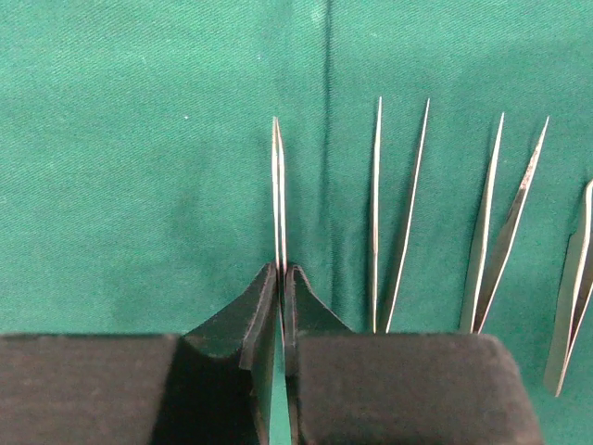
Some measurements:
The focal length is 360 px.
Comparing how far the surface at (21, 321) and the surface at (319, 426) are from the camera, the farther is the surface at (21, 321).
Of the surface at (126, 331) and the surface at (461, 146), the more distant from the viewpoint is the surface at (126, 331).
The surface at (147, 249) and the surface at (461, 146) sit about 0.127 m from each other.
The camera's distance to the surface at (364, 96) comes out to 0.126 m.
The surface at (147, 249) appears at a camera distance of 0.143 m.
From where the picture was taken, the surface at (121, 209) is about 0.137 m away.
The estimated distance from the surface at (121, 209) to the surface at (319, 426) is 0.130 m.
